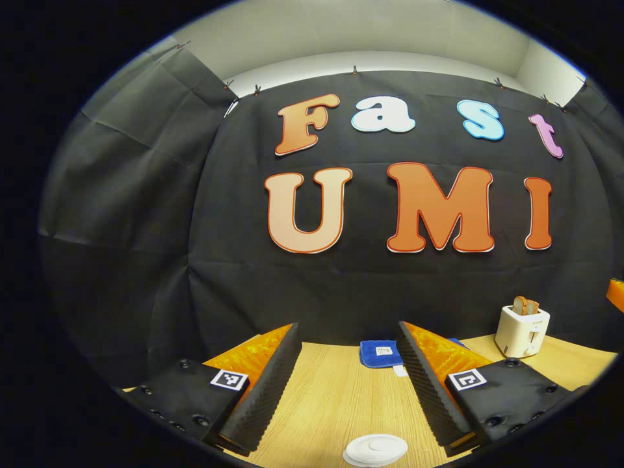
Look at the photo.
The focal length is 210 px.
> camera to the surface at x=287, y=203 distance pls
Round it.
Its depth is about 72 cm.
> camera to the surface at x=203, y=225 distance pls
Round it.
Its depth is about 73 cm.
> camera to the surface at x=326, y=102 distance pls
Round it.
Its depth is about 72 cm.
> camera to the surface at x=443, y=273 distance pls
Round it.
Its depth is about 54 cm.
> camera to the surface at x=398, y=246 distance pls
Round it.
Its depth is about 60 cm.
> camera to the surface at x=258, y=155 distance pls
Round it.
Its depth is about 79 cm.
